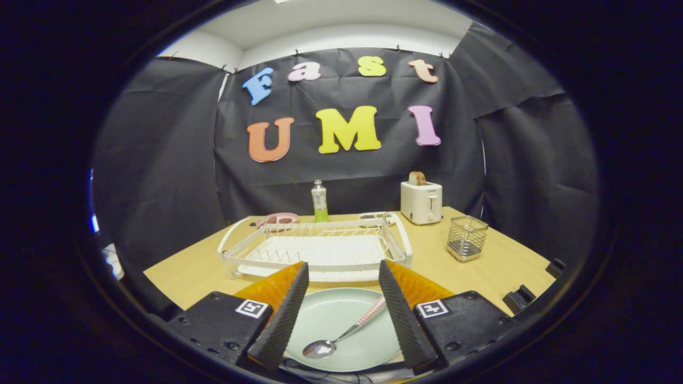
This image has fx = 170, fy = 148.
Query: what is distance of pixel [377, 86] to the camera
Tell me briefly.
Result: 33.0 inches or so.
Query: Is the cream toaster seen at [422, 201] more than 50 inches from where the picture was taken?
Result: No.
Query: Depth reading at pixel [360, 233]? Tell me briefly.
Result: Maybe 22.3 inches.
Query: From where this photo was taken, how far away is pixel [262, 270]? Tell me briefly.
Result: Roughly 12.2 inches from the viewpoint.
